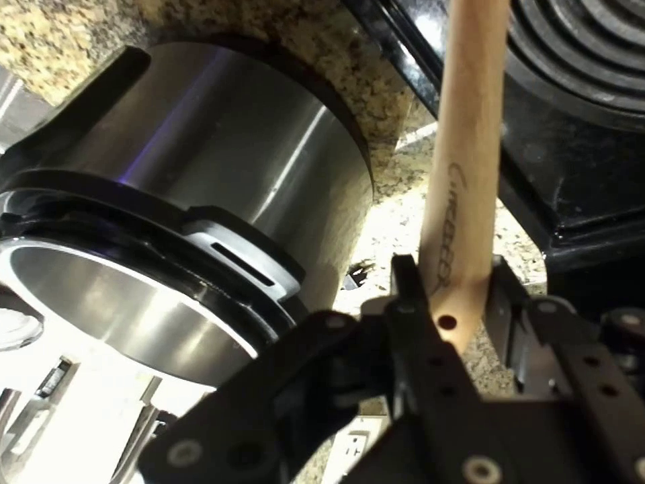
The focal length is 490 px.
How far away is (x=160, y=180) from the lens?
28.7 cm

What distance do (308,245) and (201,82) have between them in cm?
12.9

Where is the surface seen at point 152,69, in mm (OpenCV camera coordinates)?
(-115, -117, 347)

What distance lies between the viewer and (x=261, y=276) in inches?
11.15

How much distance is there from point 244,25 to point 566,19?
240 millimetres

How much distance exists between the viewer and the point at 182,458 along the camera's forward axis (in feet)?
0.271

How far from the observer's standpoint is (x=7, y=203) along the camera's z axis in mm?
313

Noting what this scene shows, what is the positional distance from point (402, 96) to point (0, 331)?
119.4 centimetres

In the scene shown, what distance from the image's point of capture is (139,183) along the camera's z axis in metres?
0.283

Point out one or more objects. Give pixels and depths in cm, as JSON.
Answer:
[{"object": "spatula", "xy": [465, 155], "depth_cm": 15.8}]

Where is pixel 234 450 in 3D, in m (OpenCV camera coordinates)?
(-0.015, 0.035, 0.085)

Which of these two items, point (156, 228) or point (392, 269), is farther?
point (156, 228)

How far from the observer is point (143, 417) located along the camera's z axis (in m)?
0.898

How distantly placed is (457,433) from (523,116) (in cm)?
26.4

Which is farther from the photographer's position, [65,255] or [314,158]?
[65,255]

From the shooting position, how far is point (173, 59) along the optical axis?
0.350 metres

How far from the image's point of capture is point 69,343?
1376 mm

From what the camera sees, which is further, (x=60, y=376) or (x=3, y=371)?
(x=60, y=376)
